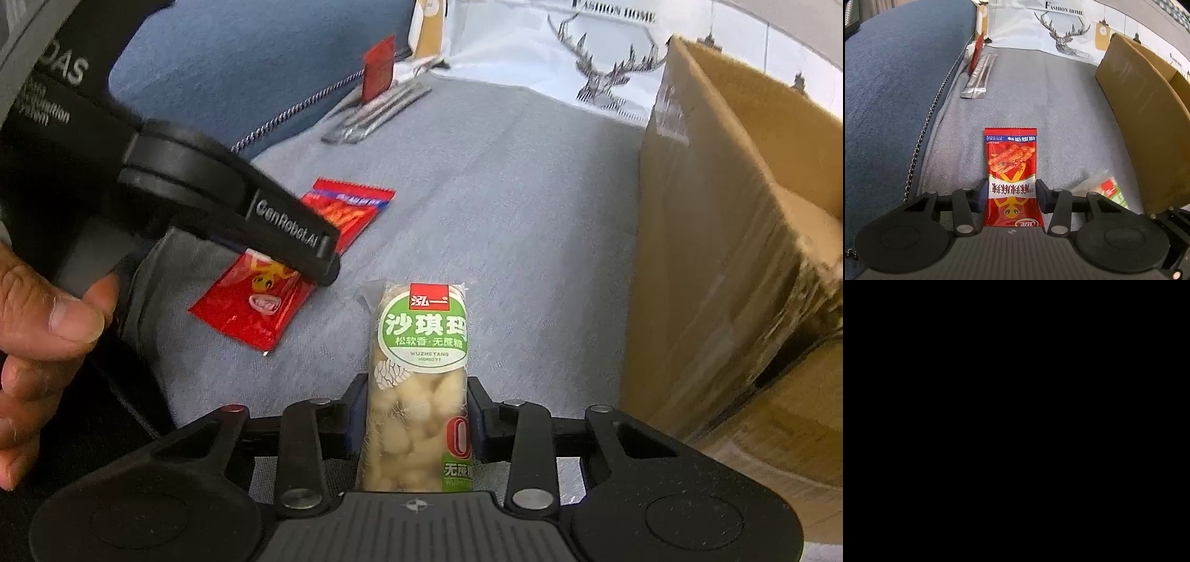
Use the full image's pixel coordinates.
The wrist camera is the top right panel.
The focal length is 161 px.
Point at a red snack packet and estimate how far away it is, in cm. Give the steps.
Position in the image: (1012, 172)
Endpoints: (988, 177), (1035, 177)
Apparent size = 1035 - 988 = 47 px
Real size ≈ 4.5 cm
Distance from the camera = focal length * real size / apparent size = 161 * 4.5 / 47 = 15.4 cm
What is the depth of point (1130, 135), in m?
0.213
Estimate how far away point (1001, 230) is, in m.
0.061
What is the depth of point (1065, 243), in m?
0.051
